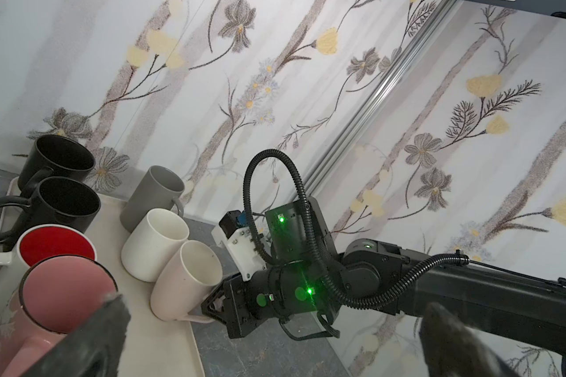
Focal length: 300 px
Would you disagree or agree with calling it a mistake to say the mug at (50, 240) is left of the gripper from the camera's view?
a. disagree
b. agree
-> a.
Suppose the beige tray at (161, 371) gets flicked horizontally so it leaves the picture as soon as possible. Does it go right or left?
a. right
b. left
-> b.
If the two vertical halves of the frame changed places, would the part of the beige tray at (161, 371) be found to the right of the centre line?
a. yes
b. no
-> a.
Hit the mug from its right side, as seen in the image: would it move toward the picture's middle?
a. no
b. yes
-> a.
